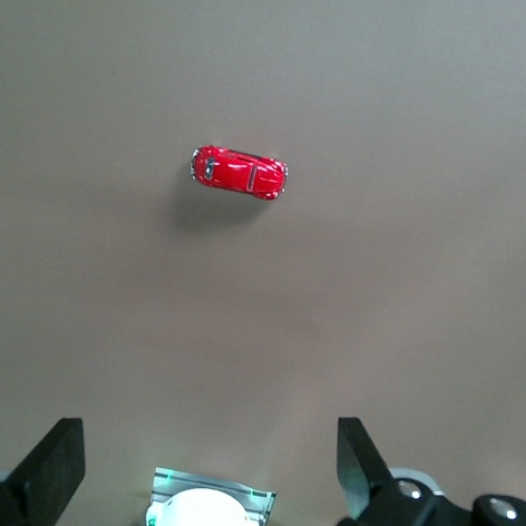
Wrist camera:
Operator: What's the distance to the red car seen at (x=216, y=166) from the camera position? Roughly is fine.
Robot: I'd say 49 centimeters.
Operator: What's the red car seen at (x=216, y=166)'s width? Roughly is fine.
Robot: About 4 centimeters, judging by the image.
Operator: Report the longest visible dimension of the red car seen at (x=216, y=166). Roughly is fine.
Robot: Approximately 11 centimeters.
